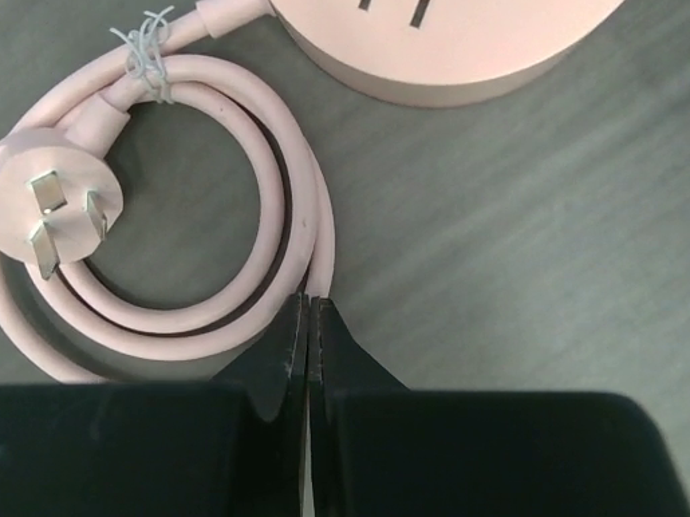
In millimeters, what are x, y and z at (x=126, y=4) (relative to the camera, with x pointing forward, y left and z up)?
(157, 68, 79)

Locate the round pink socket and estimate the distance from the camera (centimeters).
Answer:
(465, 6), 12.4 centimeters

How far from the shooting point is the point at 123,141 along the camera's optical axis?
0.533 ft

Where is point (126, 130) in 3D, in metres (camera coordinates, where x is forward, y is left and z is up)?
(0.162, 0.069, 0.041)

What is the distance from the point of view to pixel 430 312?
15.9cm

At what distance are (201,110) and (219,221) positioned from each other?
3.4cm

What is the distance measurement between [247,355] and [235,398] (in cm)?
6.0

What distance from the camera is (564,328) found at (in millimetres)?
155

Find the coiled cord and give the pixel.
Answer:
(307,212)

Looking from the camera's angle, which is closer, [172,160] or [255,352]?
[255,352]

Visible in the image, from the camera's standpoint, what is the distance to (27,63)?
6.41 inches

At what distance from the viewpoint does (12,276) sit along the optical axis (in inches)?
6.70

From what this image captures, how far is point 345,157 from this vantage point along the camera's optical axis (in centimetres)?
15.6

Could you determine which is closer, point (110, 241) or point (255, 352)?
point (255, 352)

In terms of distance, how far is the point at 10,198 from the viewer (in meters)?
0.134

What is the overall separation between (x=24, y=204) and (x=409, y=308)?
112 mm

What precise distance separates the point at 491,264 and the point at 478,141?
0.036 meters

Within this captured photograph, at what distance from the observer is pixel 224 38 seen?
0.155 meters

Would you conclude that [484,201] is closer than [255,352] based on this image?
No
